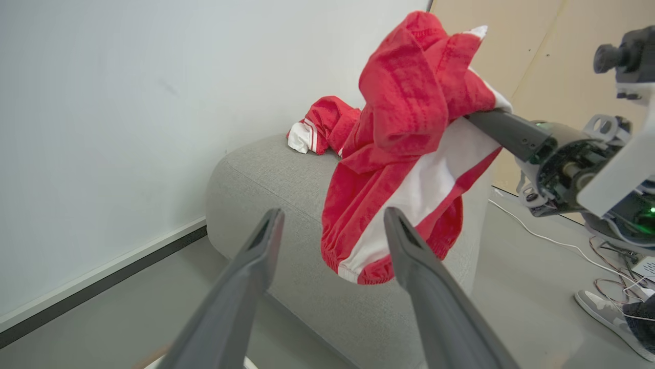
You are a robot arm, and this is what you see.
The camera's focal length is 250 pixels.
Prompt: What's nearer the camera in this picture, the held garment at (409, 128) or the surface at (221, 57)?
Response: the held garment at (409, 128)

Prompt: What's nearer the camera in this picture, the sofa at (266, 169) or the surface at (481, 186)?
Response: the sofa at (266, 169)

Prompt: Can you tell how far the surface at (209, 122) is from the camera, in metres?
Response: 0.601 m

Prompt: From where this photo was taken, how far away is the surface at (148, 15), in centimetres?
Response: 40.7 cm

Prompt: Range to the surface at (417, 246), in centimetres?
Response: 8.4 cm

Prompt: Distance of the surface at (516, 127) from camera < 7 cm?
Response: no

